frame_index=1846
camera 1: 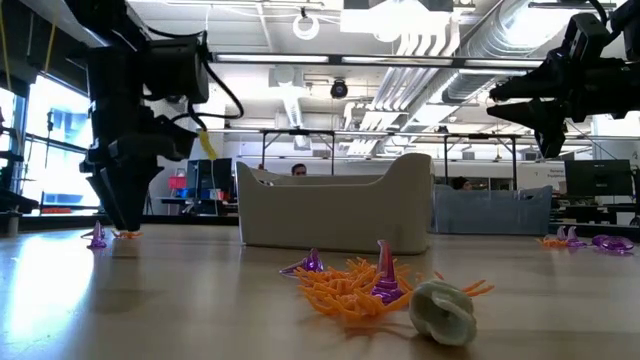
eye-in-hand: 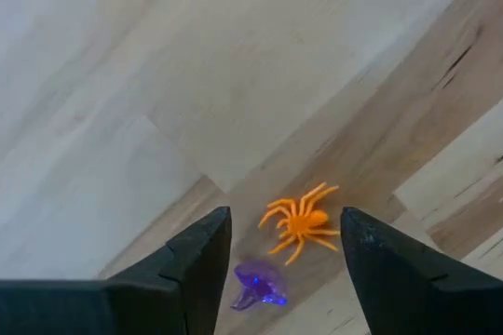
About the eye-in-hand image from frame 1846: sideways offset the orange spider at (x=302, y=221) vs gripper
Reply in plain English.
Looks like 0.2 inches right.
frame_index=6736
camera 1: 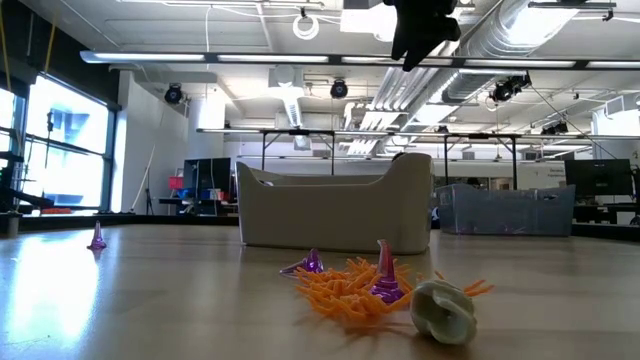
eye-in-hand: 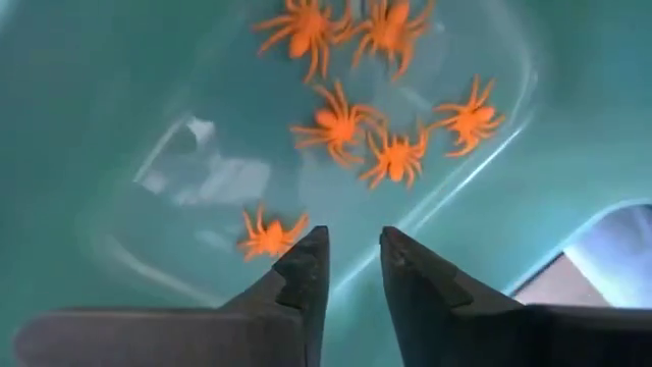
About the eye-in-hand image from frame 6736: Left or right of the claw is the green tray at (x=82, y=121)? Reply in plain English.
Left.
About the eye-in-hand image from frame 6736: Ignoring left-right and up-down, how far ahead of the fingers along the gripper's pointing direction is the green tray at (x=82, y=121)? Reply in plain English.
0.3 inches forward.
